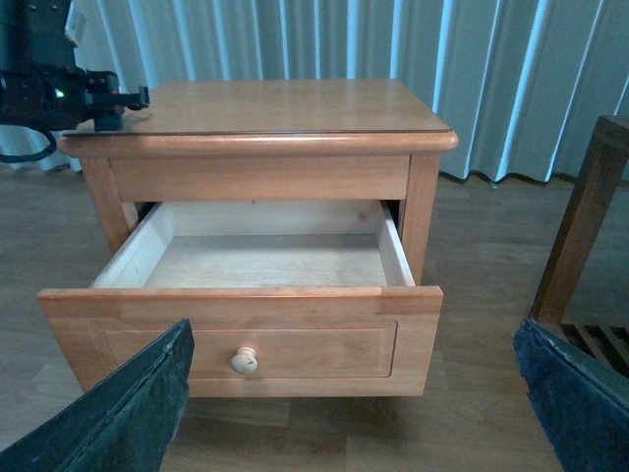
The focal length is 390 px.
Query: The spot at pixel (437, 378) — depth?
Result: Roughly 76 cm
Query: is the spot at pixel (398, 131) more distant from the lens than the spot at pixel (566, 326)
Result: No
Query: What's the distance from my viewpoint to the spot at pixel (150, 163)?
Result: Roughly 48 cm
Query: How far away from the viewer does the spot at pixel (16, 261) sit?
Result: Roughly 113 cm
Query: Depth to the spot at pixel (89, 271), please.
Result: Roughly 108 cm
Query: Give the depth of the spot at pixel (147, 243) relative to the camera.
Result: Roughly 54 cm
